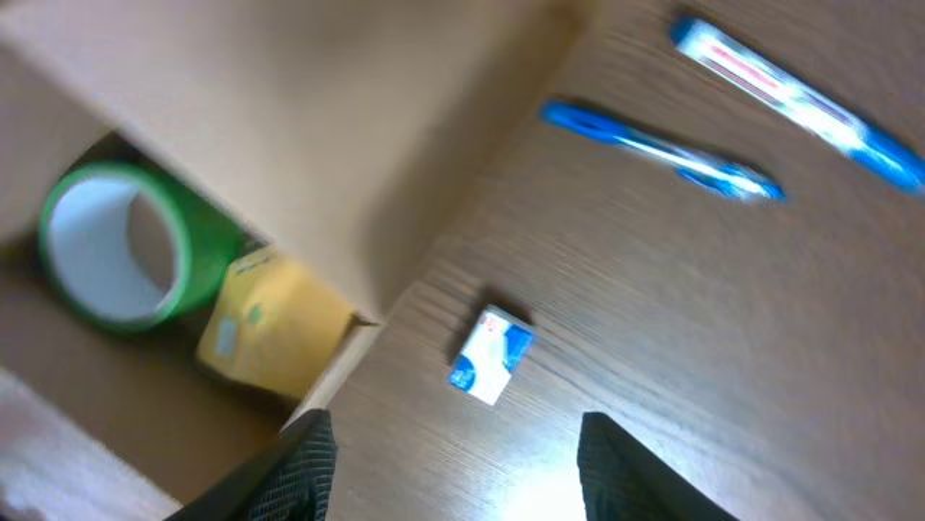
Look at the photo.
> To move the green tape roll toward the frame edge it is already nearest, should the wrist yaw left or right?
right
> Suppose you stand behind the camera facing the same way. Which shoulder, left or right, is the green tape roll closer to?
left
